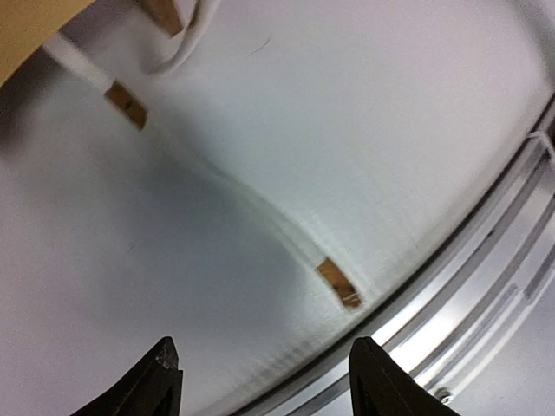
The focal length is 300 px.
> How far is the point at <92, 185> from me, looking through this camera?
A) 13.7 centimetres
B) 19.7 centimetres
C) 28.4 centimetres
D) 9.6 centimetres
A)
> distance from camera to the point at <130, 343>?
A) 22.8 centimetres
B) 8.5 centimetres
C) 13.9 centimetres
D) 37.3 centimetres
C)
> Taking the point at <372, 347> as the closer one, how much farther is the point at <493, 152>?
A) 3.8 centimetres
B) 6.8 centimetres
B)
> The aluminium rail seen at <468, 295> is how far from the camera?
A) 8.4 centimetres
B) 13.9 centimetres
B)
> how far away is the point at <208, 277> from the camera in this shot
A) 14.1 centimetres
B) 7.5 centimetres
A)
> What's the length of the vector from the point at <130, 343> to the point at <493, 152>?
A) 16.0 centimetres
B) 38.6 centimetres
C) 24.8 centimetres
C)
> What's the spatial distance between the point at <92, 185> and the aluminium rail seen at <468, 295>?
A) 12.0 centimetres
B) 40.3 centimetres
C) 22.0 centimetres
C)
